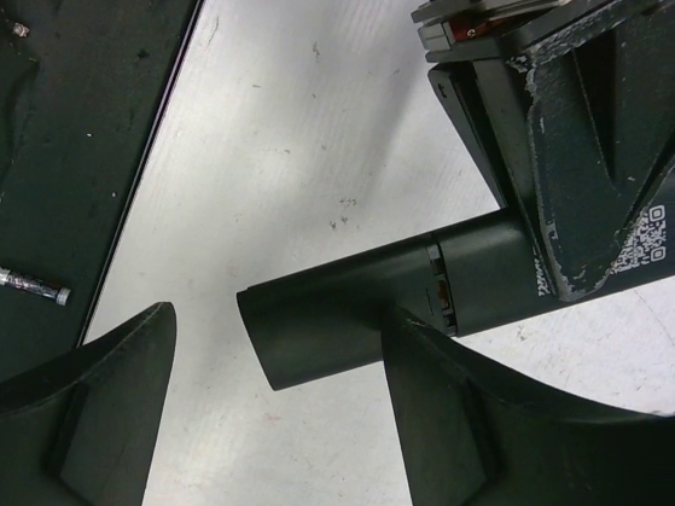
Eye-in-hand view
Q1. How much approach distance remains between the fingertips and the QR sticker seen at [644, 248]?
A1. 13 millimeters

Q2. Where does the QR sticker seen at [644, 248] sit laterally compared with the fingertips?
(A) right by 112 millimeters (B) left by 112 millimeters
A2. A

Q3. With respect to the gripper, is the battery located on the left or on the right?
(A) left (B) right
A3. A

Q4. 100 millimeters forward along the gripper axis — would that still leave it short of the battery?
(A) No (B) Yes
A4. A

